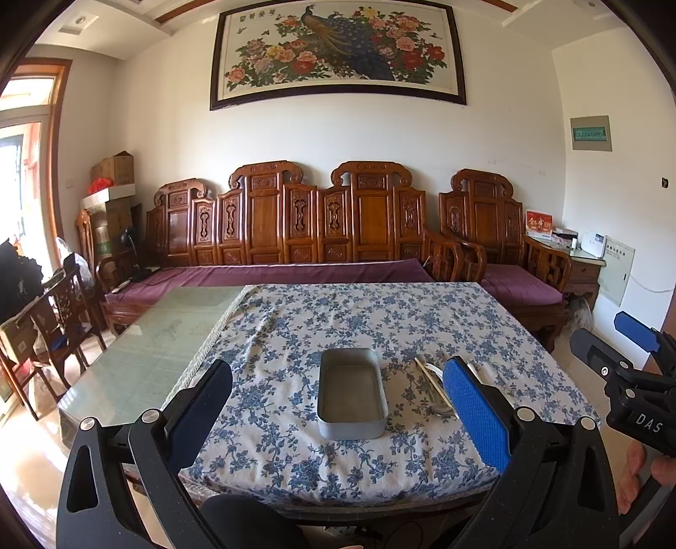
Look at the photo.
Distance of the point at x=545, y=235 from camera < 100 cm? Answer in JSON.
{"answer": false}
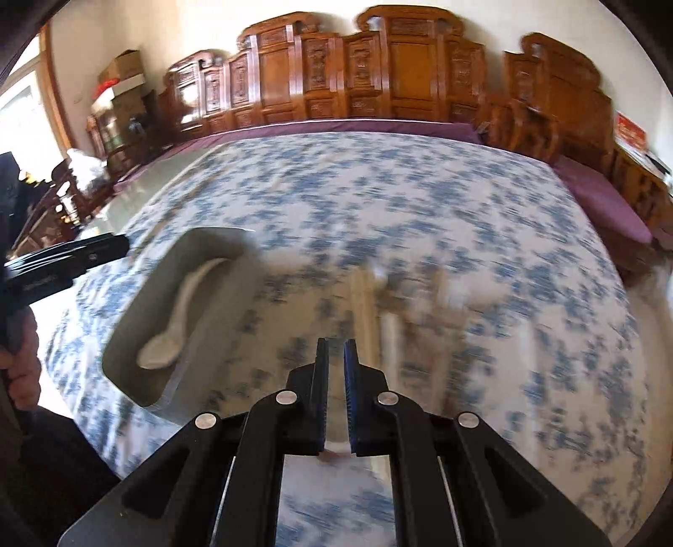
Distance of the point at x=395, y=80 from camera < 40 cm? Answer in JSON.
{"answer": false}
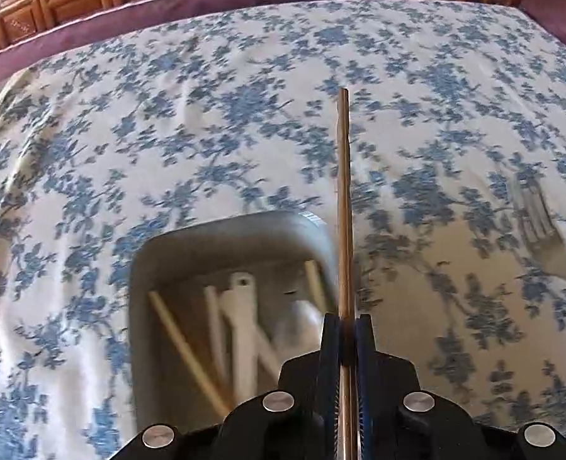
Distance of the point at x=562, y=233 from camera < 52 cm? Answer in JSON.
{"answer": true}
